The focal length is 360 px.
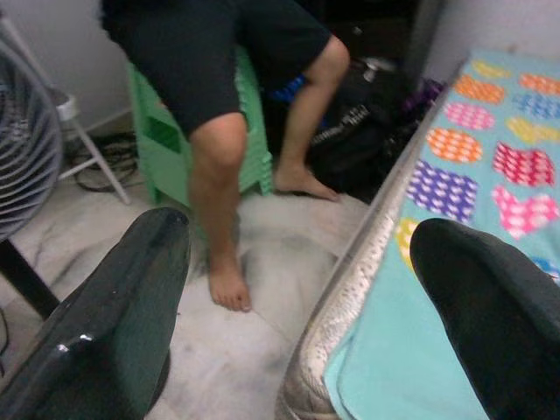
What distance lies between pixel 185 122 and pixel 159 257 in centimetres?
67.4

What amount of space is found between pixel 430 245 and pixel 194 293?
3.092 feet

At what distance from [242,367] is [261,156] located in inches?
24.41

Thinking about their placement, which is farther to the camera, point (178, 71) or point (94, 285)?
point (178, 71)

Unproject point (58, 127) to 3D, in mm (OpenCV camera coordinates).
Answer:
(-256, -95, 399)

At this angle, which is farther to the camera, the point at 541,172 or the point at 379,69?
the point at 379,69

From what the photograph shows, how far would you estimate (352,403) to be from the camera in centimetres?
39.4

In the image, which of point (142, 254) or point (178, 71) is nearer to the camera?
point (142, 254)

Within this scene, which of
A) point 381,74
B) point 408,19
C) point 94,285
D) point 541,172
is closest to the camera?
point 94,285

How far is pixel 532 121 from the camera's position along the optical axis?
0.891 metres

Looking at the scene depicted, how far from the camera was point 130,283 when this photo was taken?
0.065 meters

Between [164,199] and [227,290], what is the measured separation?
0.458 metres

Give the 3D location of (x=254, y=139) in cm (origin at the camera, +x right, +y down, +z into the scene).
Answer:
(-8.6, -21.2, 105.9)

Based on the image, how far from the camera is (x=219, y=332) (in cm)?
89.0

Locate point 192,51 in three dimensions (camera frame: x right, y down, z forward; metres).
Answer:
(-0.175, -0.307, 0.677)

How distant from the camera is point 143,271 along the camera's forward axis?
0.068m

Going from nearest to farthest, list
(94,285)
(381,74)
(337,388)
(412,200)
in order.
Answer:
(94,285)
(337,388)
(412,200)
(381,74)

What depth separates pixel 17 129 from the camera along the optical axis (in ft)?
1.274

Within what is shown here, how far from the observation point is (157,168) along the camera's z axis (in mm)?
1065

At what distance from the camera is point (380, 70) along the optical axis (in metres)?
1.138

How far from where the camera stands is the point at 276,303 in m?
0.955

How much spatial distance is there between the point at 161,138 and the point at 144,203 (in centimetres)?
30.4

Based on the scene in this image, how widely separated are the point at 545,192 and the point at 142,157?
1034 millimetres
